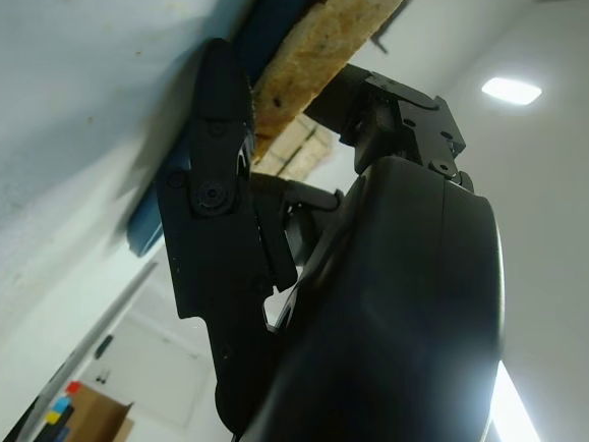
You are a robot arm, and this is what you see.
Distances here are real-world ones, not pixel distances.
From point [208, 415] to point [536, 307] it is 301.8 cm.
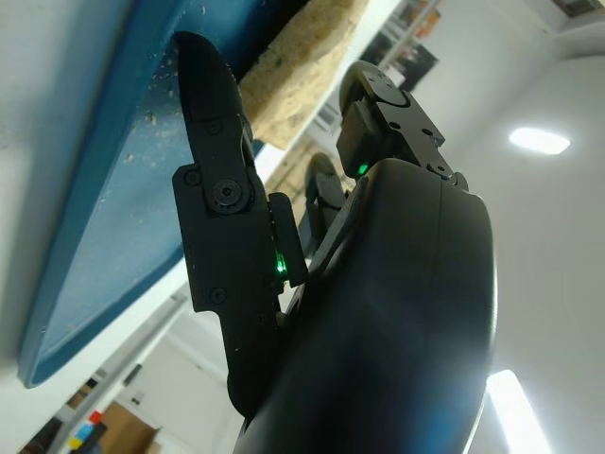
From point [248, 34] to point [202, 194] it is 7.6 cm.
